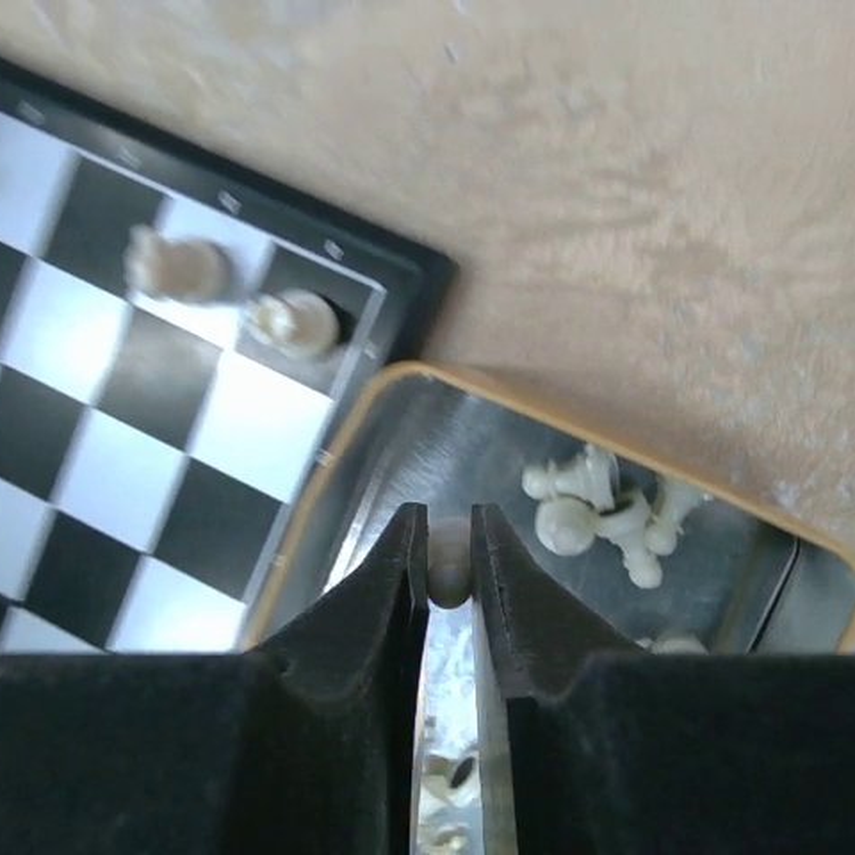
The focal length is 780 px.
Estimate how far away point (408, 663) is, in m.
0.092
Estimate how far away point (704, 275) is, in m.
0.206
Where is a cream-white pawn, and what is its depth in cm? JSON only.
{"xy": [173, 268], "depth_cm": 19.0}
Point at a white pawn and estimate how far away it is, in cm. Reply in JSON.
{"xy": [661, 529], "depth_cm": 19.8}
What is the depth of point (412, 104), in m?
0.214
